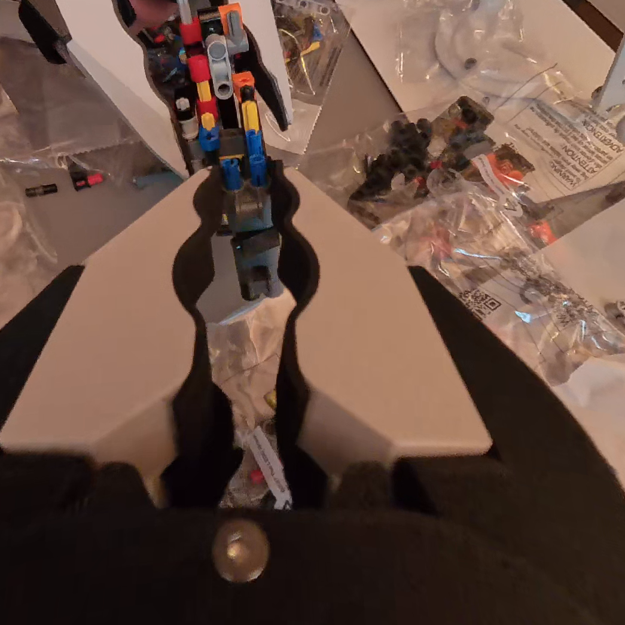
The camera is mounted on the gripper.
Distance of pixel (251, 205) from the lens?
It's about 5.6 inches away.

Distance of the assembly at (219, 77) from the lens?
It's about 5.8 inches away.

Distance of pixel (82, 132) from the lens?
It's about 9.9 inches away.

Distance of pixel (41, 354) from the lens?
It's about 2.9 inches away.

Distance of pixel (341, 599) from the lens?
It's about 2.1 inches away.

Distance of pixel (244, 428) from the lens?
It's about 8.6 inches away.

